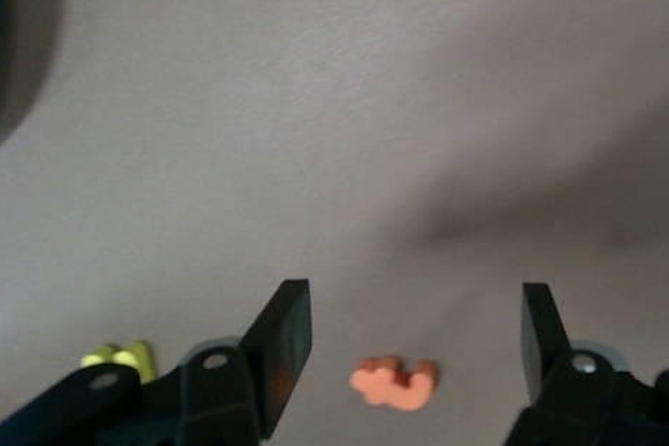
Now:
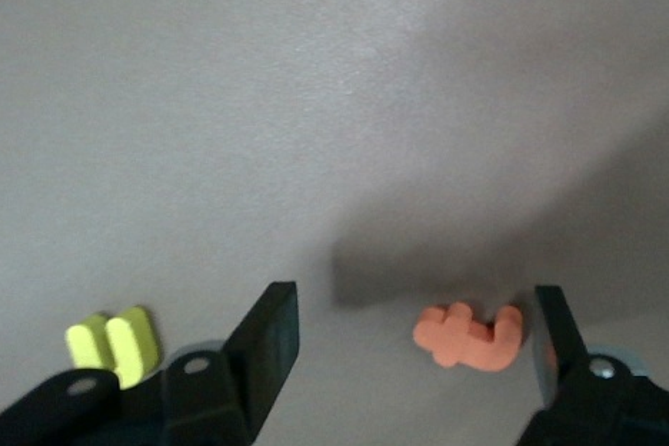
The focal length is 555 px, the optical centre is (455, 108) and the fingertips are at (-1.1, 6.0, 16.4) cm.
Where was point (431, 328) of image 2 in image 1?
[364, 375]
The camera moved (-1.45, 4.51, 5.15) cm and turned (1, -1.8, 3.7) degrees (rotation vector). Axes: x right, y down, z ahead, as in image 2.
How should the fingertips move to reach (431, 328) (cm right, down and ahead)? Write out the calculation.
In image 1: (364, 375)
Lens distortion: small
With the camera's turn undone = (364, 375) rotated by (-1, 1.8, -3.7) degrees = (399, 391)
Parallax in y = 391 − 328 = 63 px
Pixels from centre = 391 − 108 = 283 px
Depth = (focal length × move down − pixels from centre × move ahead) / parallax = (555 × 4.51 − 283 × 5.15) / 63 = (2503.05 − 1457.45) / 63 = 1045.6 / 63 = 16.6 cm
Right of the camera = (x − centre x) × depth / focal length = (431 − 455) × 16.6 / 555 = -0.7 cm
Down from the camera = (y − centre y) × depth / focal length = (328 − 108) × 16.6 / 555 = 6.6 cm
From the fingertips = (right, down, depth) − fingertips = (-0.7, 6.6, 16.6) − (-1.1, 6.0, 16.4) = (0.4, 0.6, 0.2) cm
If I closed now, would that point be between the fingertips? yes
